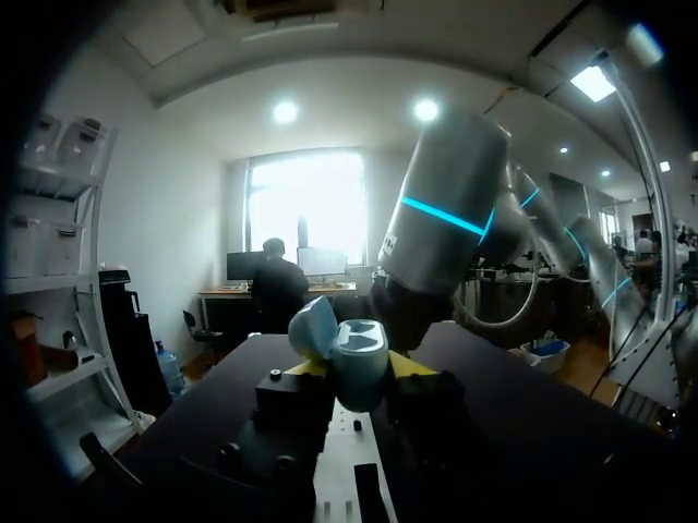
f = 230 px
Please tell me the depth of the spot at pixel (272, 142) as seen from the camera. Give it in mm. 2430mm
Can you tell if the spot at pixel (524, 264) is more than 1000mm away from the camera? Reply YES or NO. YES
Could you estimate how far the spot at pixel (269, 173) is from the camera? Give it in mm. 2773mm
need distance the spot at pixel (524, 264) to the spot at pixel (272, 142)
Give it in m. 3.398m
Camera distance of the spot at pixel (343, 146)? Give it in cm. 275.5cm
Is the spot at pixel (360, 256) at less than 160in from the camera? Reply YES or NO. YES
